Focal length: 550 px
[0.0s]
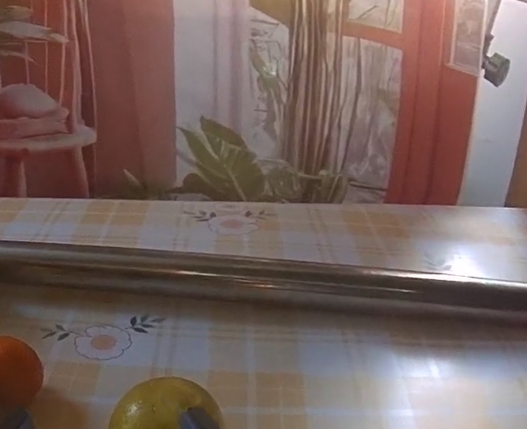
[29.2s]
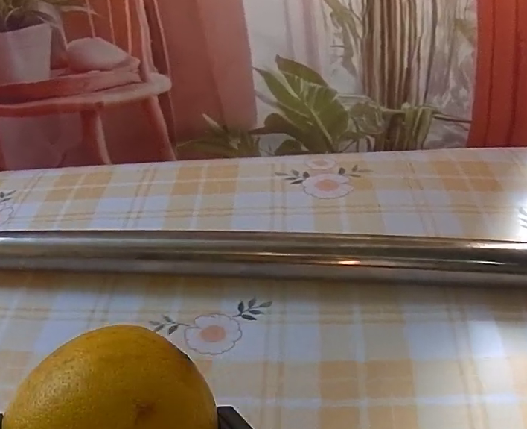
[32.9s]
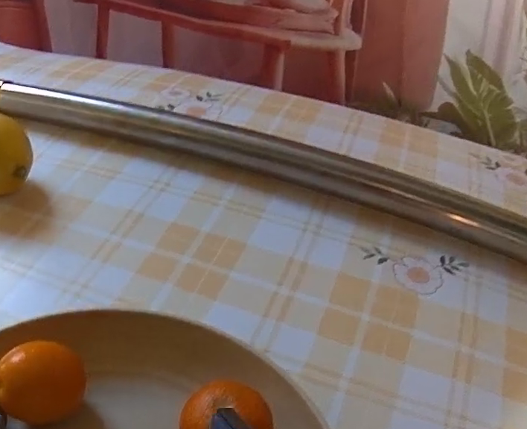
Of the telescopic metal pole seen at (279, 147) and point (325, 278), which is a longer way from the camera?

the telescopic metal pole seen at (279, 147)

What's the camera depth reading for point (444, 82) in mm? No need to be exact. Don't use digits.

seven hundred nineteen millimetres

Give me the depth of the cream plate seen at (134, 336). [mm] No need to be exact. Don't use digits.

two hundred forty-four millimetres

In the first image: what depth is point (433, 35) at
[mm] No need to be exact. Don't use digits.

six hundred forty-eight millimetres

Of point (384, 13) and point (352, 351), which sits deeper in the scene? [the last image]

point (384, 13)

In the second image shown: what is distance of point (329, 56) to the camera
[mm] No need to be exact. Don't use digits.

six hundred seventy-five millimetres

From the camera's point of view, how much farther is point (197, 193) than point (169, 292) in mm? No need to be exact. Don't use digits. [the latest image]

seventy-two millimetres

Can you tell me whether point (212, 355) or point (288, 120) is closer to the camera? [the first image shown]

point (212, 355)

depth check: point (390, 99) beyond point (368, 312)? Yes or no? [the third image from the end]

yes

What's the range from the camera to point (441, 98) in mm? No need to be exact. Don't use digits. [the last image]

seven hundred thirty-three millimetres

